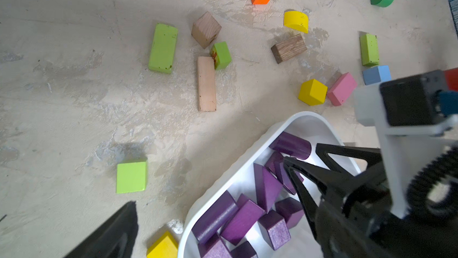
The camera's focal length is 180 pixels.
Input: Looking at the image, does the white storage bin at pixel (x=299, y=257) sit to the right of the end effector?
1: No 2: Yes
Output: 2
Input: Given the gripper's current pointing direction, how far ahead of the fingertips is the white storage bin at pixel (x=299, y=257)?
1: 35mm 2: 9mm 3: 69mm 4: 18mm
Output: 3
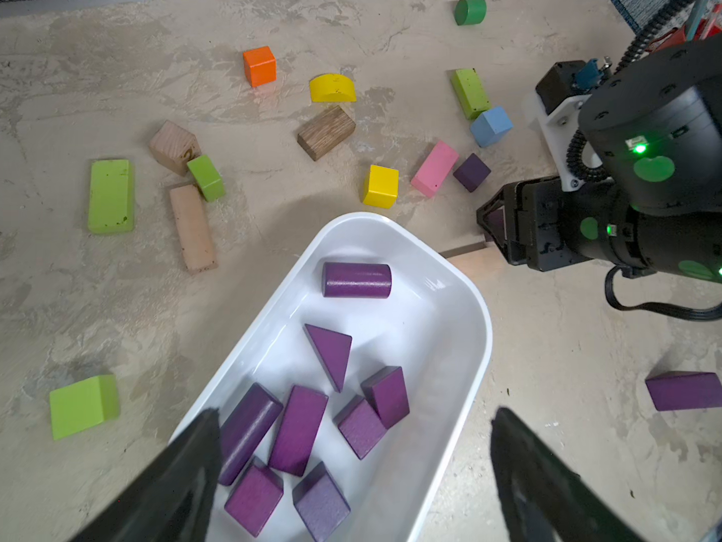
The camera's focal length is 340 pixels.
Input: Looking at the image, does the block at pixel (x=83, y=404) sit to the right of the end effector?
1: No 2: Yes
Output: 1
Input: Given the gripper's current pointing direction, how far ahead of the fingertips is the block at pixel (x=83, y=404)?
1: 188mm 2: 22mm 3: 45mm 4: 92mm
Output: 4
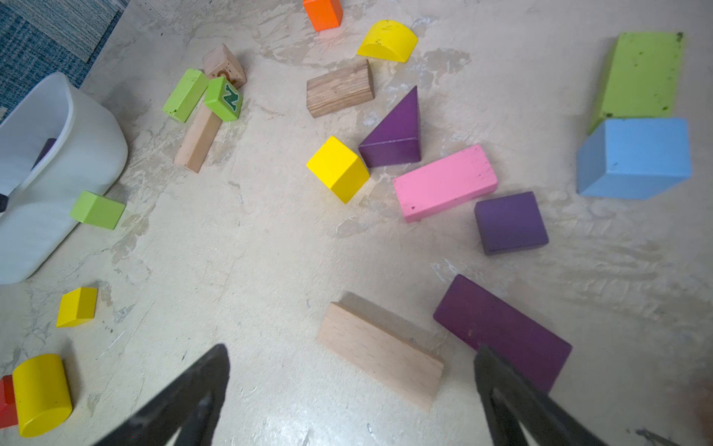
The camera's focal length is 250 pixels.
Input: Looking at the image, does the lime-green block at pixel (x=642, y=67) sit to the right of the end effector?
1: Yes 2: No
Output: 1
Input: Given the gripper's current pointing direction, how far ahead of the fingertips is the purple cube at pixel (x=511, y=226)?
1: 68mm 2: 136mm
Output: 1
